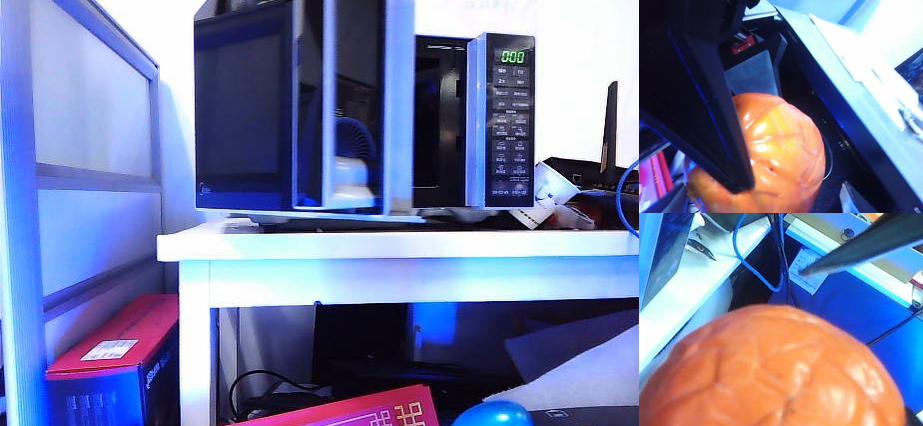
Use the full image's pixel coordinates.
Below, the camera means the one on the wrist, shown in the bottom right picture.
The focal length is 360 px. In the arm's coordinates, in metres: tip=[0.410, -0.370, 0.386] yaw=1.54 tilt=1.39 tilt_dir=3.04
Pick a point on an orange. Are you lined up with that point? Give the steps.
Orange: pixel (774, 387)
Spot straight below the gripper: (768, 412)
Error right in the picture ≈ -0.005 m
Error up in the picture ≈ -0.006 m (measured parallel to the ground, though from here the point appears above the landing spot)
Picture right, in the arm's axes = (cos(yaw), sin(yaw)) = (cos(1.54), sin(1.54)) = (0.031, 1.000)
Picture up, in the arm's axes = (-sin(yaw), cos(yaw)) = (-1.000, 0.031)
Move = error right × picture right + error up × picture up = -0.005 × (0.031, 1.000) + (-0.006) × (-1.000, 0.031) = (0.006, -0.005) m
Goal = tip + move = (0.410, -0.370) + (0.006, -0.005) = (0.416, -0.375) m
Length of the move = √(0.006² + (-0.005)²) = 0.008 m
Lined up (within 0.02 m)? 0.008 < 0.02, so yes
